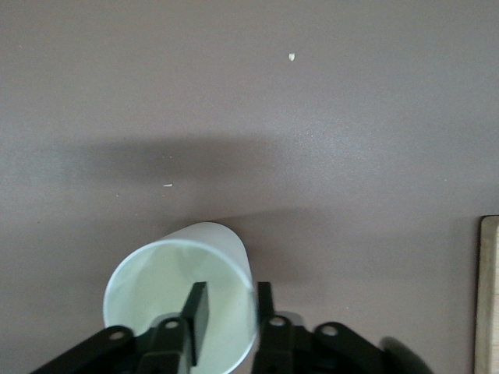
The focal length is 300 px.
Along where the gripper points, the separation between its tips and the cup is 1.2 centimetres.
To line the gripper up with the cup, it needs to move 4.8 centimetres to the left.
